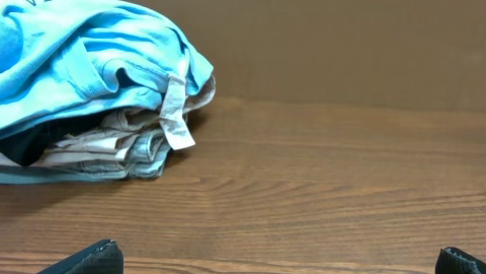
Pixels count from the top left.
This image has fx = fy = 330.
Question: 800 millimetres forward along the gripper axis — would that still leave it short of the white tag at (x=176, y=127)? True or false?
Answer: false

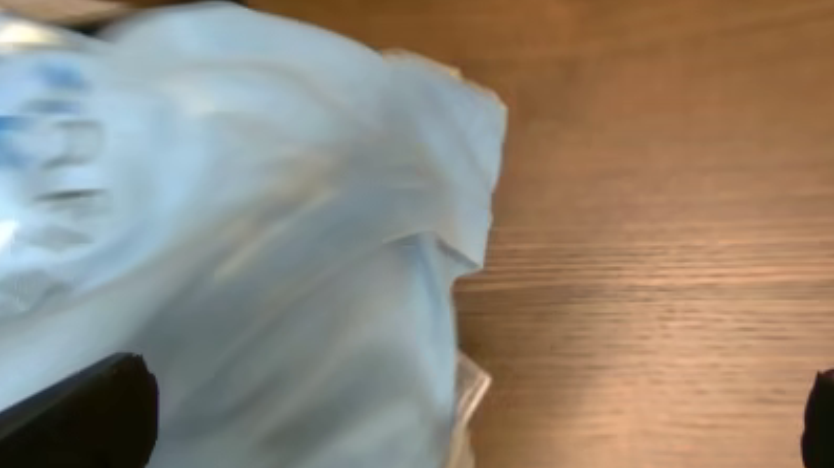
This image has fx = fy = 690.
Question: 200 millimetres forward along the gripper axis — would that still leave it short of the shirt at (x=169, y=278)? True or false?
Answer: false

